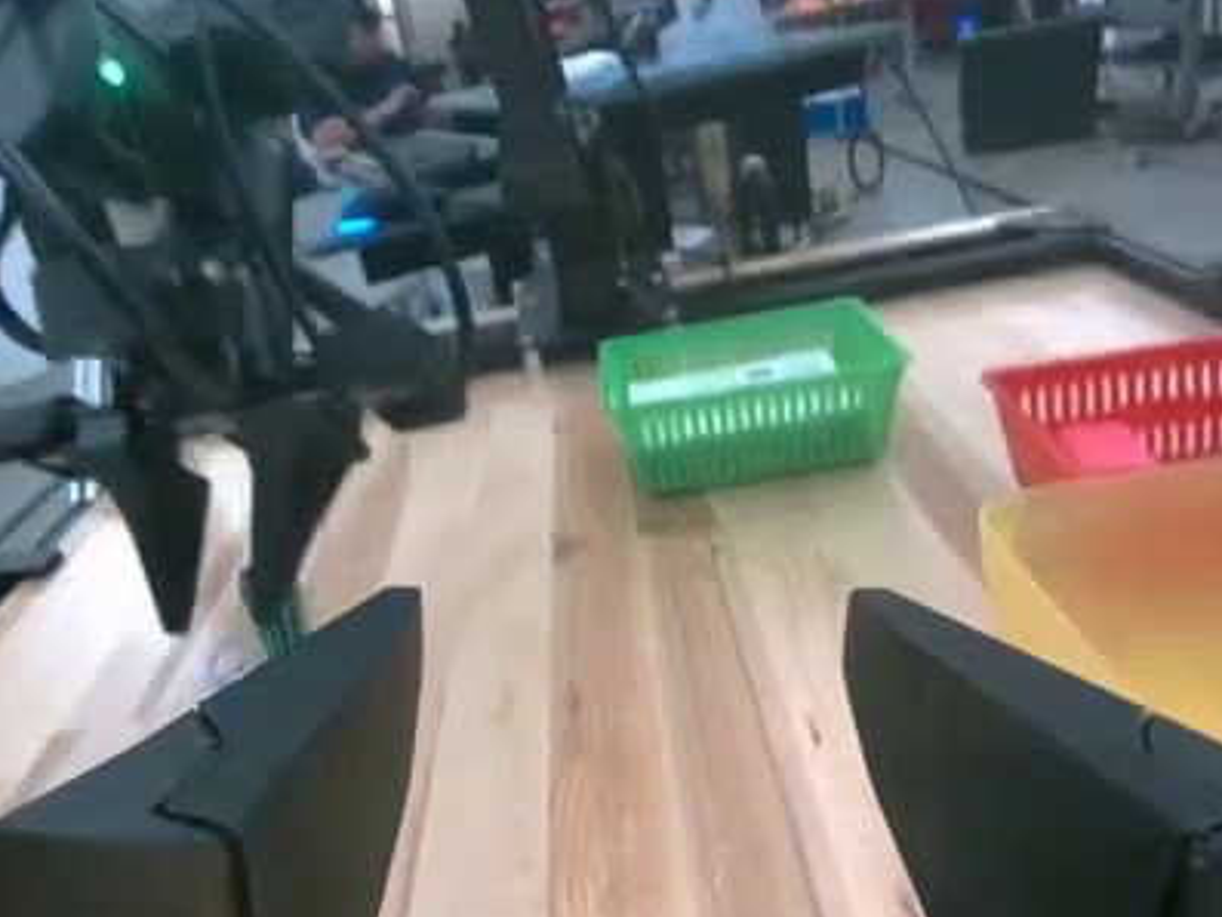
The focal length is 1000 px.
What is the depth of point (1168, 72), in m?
4.343
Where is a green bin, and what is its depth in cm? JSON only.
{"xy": [746, 398], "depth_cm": 49.3}
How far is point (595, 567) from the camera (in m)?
0.474
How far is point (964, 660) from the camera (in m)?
0.085
